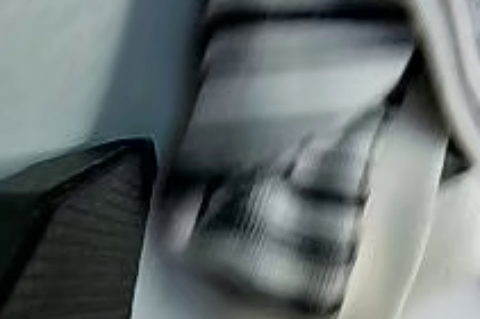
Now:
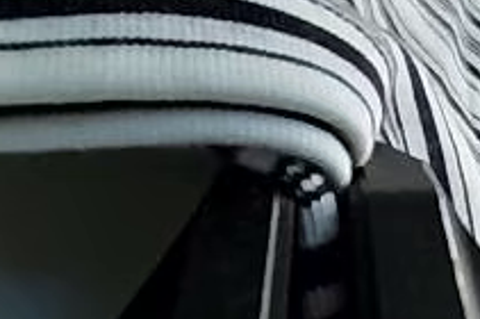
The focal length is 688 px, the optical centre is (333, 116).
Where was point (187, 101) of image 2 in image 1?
moved
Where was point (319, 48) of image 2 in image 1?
moved
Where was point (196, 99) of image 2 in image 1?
moved
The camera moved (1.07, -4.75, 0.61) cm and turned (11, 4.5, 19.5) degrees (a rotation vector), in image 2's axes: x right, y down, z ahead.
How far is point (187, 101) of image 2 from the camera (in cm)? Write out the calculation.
In image 1: it moved, so can't triangulate
Depth by eye ≈ 7.0 cm
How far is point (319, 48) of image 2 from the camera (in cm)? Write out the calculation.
In image 1: it moved, so can't triangulate
Depth by eye ≈ 7.8 cm
